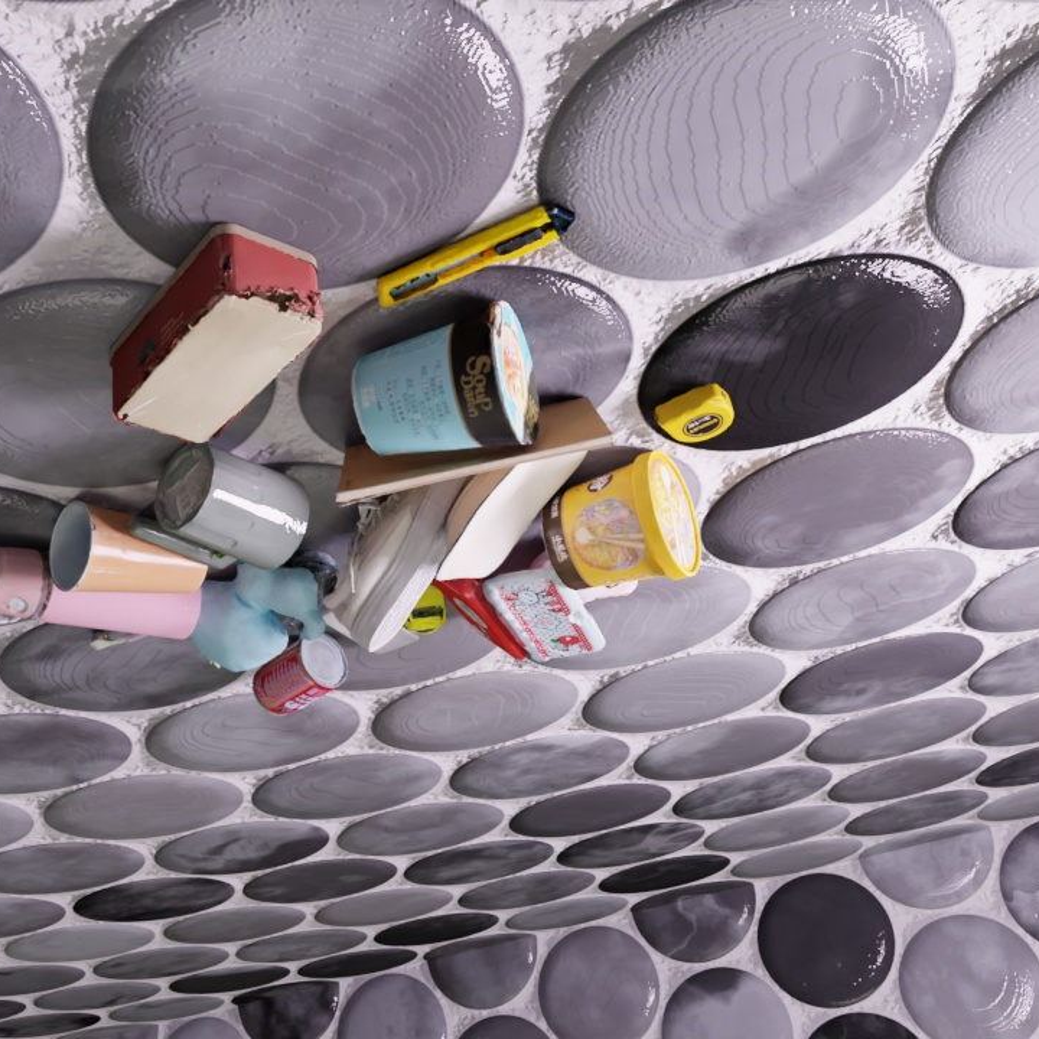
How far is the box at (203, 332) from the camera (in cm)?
92.5
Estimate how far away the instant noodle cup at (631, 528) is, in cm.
121.5
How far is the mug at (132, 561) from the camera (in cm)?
116.4
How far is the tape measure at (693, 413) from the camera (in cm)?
113.3
